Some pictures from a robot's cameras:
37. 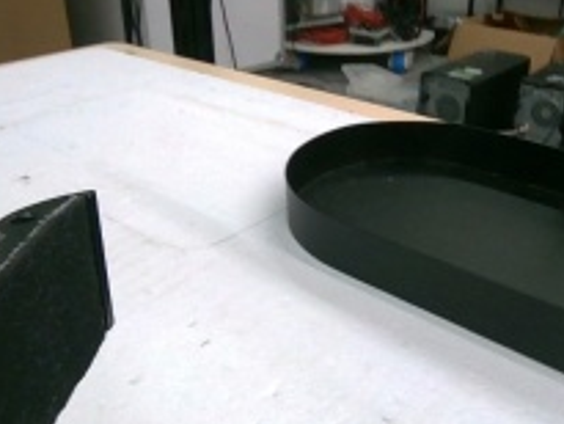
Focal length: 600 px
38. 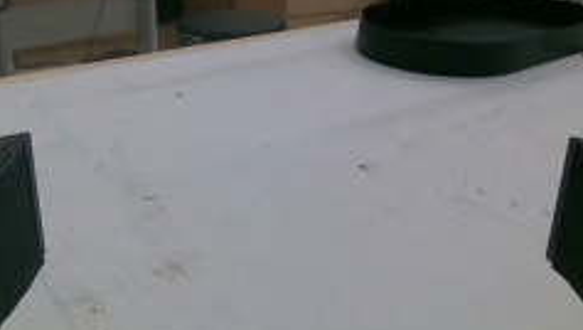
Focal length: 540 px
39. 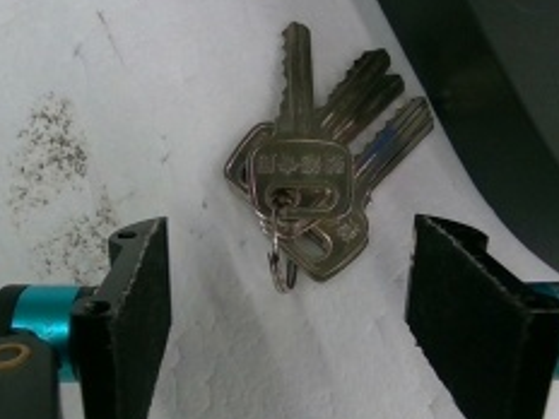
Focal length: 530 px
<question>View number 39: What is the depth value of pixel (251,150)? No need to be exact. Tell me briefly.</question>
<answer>Pixel (251,150) lies at roughly 13 cm from the camera.</answer>
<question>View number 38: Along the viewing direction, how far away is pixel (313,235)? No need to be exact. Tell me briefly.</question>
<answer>The camera is separated from pixel (313,235) by 25 cm.</answer>
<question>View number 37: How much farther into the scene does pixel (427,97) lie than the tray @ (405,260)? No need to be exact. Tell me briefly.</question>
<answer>The extra depth of pixel (427,97) over the tray @ (405,260) is 140 cm.</answer>
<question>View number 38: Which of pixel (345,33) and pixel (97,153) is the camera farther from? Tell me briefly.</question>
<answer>Comparing pixel (345,33) with pixel (97,153), the object at greater depth is pixel (345,33).</answer>
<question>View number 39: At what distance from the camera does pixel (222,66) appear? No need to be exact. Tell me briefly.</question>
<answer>Pixel (222,66) is at a depth of 13 cm.</answer>
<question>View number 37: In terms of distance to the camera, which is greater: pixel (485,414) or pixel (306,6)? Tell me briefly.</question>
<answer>Between pixel (485,414) and pixel (306,6), the greater distance from the camera belongs to pixel (306,6).</answer>
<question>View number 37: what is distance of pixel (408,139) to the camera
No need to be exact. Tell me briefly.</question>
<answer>From where the picture was taken, pixel (408,139) is about 41 cm away.</answer>
